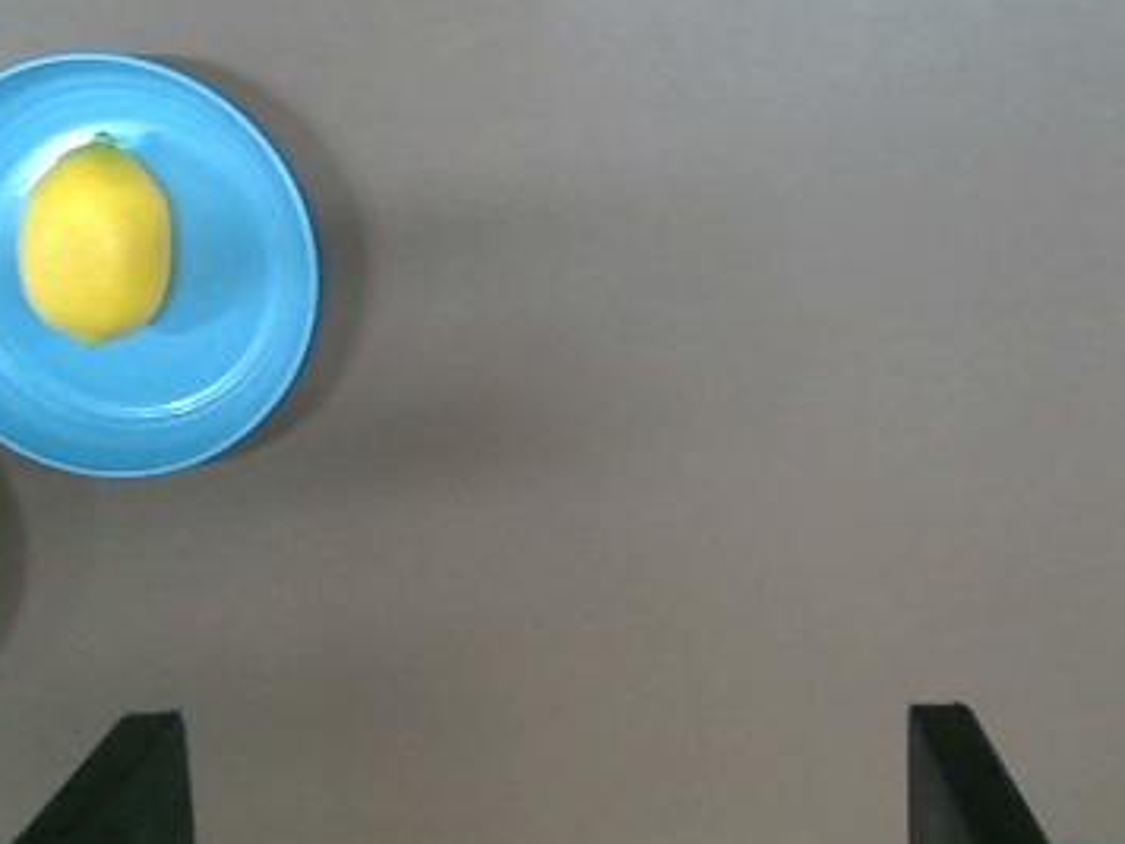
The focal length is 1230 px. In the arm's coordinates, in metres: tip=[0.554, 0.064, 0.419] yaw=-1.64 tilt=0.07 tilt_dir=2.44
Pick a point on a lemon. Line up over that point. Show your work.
Lemon: at (96, 219)
Spot straight below the gripper: (636, 254)
Error right in the image ≈ -0.227 m
Error up in the image ≈ 0.027 m
Image right, in the arm's axes = (cos(yaw), sin(yaw)) = (cos(-1.64), sin(-1.64)) = (-0.069, -0.998)
Image up, in the arm's axes = (-sin(yaw), cos(yaw)) = (0.998, -0.069)
Move = error right × image right + error up × image up = -0.227 × (-0.069, -0.998) + 0.027 × (0.998, -0.069) = (0.043, 0.225) m
Goal = tip + move = (0.554, 0.064) + (0.043, 0.225) = (0.597, 0.289) m
Distance to move = √(0.043² + 0.225²) = 0.229 m
Lined up to begin with (within 0.02 m)? 0.229 ≥ 0.02, so no
